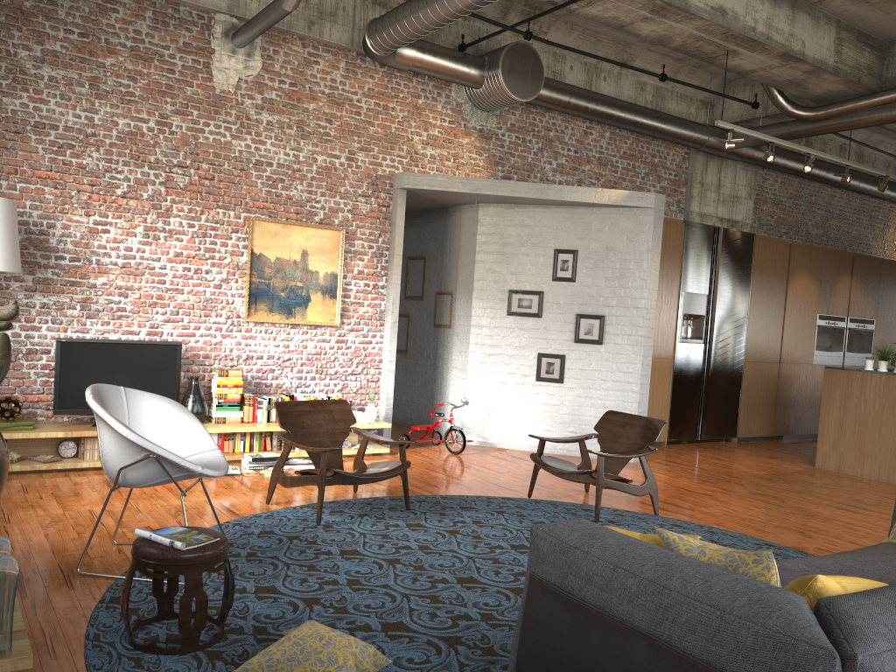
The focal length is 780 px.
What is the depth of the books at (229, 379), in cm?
771.6
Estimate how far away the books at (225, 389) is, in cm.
771.6
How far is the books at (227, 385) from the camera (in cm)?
771.0
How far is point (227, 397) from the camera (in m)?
7.691
